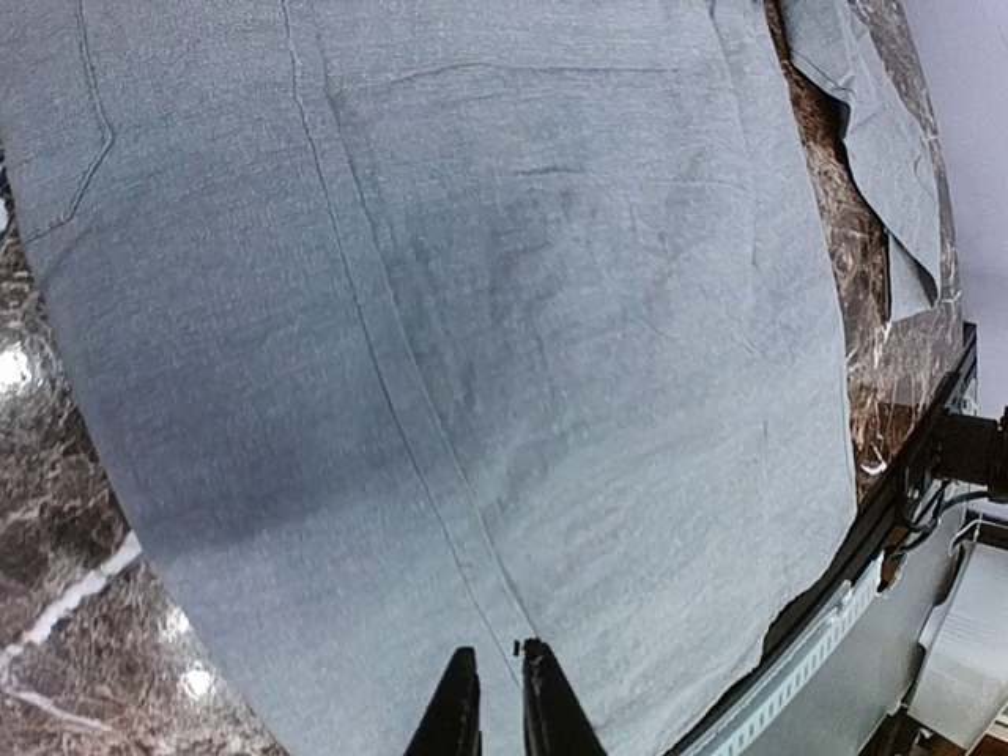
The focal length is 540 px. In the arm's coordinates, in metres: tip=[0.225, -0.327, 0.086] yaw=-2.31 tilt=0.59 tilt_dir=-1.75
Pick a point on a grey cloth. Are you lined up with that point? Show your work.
Grey cloth: pixel (443, 298)
Spot straight below the gripper: (386, 543)
Error right in the image ≈ 0.020 m
Error up in the image ≈ 0.070 m
Image right, in the arm's axes = (cos(yaw), sin(yaw)) = (cos(-2.31), sin(-2.31)) = (-0.674, -0.739)
Image up, in the arm's axes = (-sin(yaw), cos(yaw)) = (0.739, -0.674)
Move = error right · image right + error up · image up = 0.020 · (-0.674, -0.739) + 0.070 · (0.739, -0.674) = (0.038, -0.062) m
New position = tip + move = (0.225, -0.327) + (0.038, -0.062) = (0.263, -0.389) m
Length of the move = √(0.038² + (-0.062)²) = 0.073 m
Lined up (within 0.02 m)? 0.073 ≥ 0.02, so no
